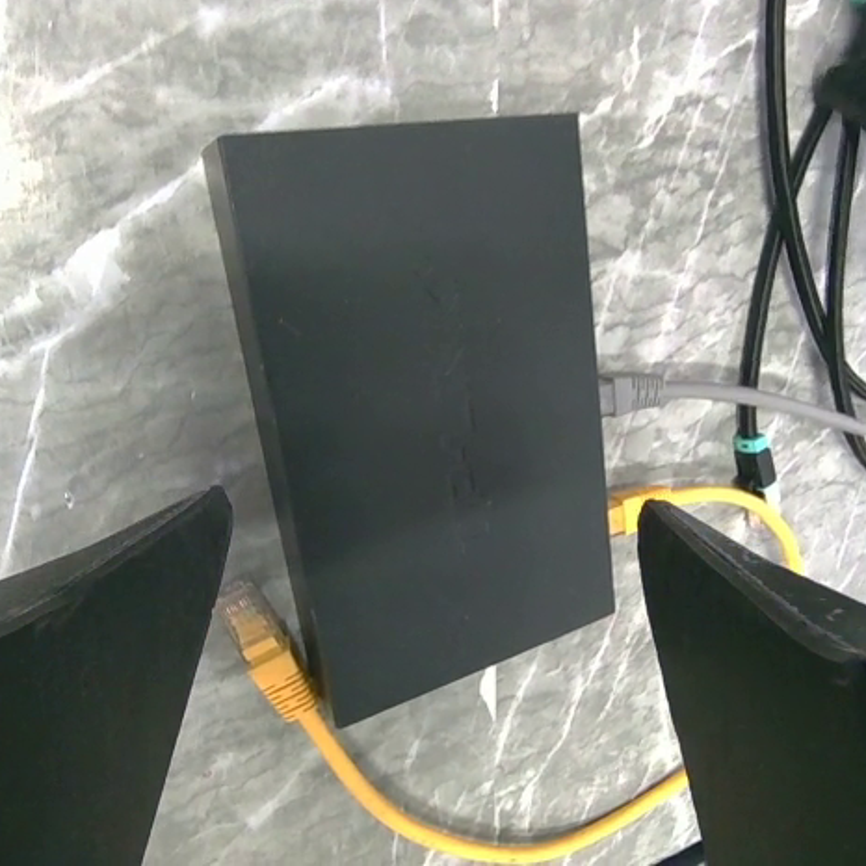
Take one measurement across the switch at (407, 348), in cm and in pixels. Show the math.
Real size ~ 15.7 cm
Edge pixels: (390, 125), (435, 688)
Size in pixels = sqrt((435 - 390)**2 + (688 - 125)**2) = 565 px
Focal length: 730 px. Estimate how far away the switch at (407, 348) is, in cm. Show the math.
Distance = focal length * real size / size in pixels = 730 * 15.7 / 565 = 20.3 cm
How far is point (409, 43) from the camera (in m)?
0.20
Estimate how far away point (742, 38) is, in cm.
25.7
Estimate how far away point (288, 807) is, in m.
0.23
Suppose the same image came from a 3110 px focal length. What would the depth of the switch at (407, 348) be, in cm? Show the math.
Distance = focal length * real size / size in pixels = 3110 * 15.7 / 565 = 86.4 cm
